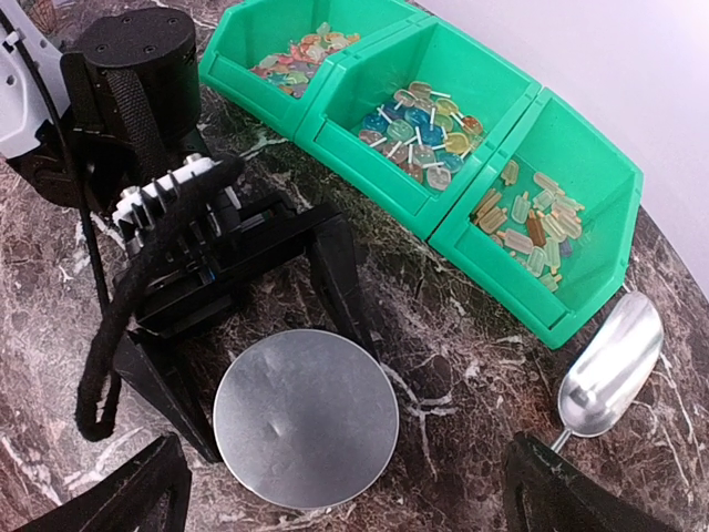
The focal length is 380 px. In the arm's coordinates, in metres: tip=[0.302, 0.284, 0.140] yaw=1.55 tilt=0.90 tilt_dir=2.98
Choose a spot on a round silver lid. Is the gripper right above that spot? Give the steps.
Round silver lid: pixel (306, 410)
Spot straight below the gripper: (321, 451)
Error right in the image ≈ -0.007 m
Error up in the image ≈ 0.018 m
Image right, in the arm's axes = (cos(yaw), sin(yaw)) = (cos(1.55), sin(1.55)) = (0.021, 1.000)
Image up, in the arm's axes = (-sin(yaw), cos(yaw)) = (-1.000, 0.021)
Move = error right · image right + error up · image up = -0.007 · (0.021, 1.000) + 0.018 · (-1.000, 0.021) = (-0.018, -0.007) m
Goal = tip + move = (0.302, 0.284) + (-0.018, -0.007) = (0.284, 0.277) m
Distance to move = √((-0.018)² + (-0.007)²) = 0.019 m
Lined up (within 0.02 m)? 0.019 < 0.02, so yes
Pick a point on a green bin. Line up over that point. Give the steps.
Green bin: pixel (552, 141)
Spot straight below the gripper: (321, 451)
Error right in the image ≈ 0.206 m
Error up in the image ≈ 0.238 m
Image right, in the arm's axes = (cos(yaw), sin(yaw)) = (cos(1.55), sin(1.55)) = (0.021, 1.000)
Image up, in the arm's axes = (-sin(yaw), cos(yaw)) = (-1.000, 0.021)
Move = error right · image right + error up · image up = 0.206 · (0.021, 1.000) + 0.238 · (-1.000, 0.021) = (-0.234, 0.211) m
Goal = tip + move = (0.302, 0.284) + (-0.234, 0.211) = (0.068, 0.495) m
Distance to move = √((-0.234)² + 0.211²) = 0.315 m
Lined up to begin with (within 0.02 m)? 0.315 ≥ 0.02, so no
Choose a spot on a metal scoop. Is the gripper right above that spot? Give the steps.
Metal scoop: pixel (604, 381)
Spot straight below the gripper: (321, 451)
Error right in the image ≈ 0.201 m
Error up in the image ≈ 0.026 m
Image right, in the arm's axes = (cos(yaw), sin(yaw)) = (cos(1.55), sin(1.55)) = (0.021, 1.000)
Image up, in the arm's axes = (-sin(yaw), cos(yaw)) = (-1.000, 0.021)
Move = error right · image right + error up · image up = 0.201 · (0.021, 1.000) + 0.026 · (-1.000, 0.021) = (-0.022, 0.202) m
Goal = tip + move = (0.302, 0.284) + (-0.022, 0.202) = (0.280, 0.486) m
Distance to move = √((-0.022)² + 0.202²) = 0.203 m
Lined up (within 0.02 m)? 0.203 ≥ 0.02, so no
